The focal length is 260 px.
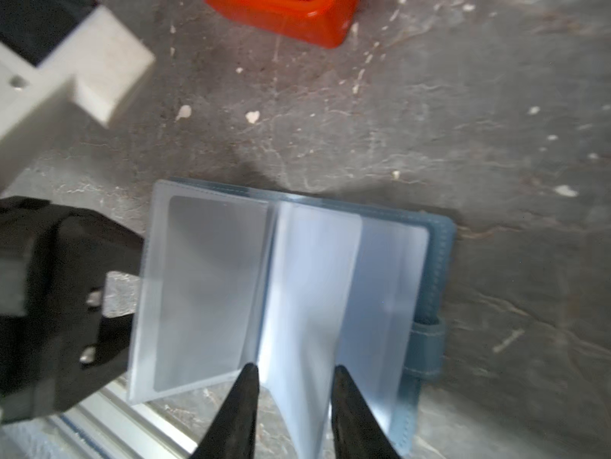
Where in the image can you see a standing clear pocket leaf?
[313,286]

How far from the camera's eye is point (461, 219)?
0.375 feet

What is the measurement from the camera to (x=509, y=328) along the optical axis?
0.362ft

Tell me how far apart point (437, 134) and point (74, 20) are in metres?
0.14

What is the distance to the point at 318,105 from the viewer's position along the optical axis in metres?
0.13

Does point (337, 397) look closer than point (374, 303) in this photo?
Yes

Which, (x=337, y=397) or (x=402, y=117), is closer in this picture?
(x=337, y=397)

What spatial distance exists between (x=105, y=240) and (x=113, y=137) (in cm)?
13.4

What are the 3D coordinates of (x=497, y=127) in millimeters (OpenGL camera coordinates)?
(78, 39, -109)

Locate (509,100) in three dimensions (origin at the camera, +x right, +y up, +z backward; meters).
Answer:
(0.082, 0.049, -0.107)

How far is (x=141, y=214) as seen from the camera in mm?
179

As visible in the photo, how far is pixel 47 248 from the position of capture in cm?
7.9

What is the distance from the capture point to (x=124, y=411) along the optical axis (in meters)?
0.19

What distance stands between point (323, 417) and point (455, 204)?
97 mm

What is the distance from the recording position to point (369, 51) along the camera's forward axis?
0.12 meters

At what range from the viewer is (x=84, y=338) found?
0.302ft

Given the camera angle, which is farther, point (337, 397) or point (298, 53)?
point (298, 53)

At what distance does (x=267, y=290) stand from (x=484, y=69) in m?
0.14
